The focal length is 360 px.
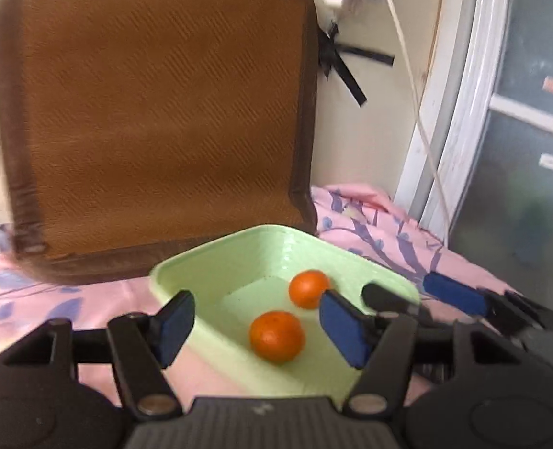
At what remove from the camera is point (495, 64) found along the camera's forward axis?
46.3 cm

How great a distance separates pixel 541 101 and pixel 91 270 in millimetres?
646

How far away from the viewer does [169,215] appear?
40.6 cm

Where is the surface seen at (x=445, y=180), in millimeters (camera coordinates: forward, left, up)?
(587, -303, 76)

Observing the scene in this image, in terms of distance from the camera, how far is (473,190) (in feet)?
1.833

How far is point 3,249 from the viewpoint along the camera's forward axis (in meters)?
0.294

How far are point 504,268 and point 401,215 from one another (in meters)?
0.215

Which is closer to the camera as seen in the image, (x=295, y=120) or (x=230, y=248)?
(x=230, y=248)

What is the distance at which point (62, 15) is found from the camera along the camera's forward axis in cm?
25.3

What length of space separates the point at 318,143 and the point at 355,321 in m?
0.433

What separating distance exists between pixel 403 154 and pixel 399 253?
255 mm

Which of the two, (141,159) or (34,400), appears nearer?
(34,400)

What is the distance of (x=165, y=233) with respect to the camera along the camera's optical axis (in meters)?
0.394

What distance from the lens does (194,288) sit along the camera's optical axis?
0.944 feet

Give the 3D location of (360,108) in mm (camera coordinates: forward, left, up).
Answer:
(529, -133, 181)

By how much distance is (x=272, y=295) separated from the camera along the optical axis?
13.23 inches

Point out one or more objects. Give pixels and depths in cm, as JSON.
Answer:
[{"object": "pale green tray", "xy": [206, 264], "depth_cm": 29.9}, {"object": "orange", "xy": [276, 336], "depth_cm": 24.4}]

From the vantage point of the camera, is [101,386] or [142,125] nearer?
[101,386]
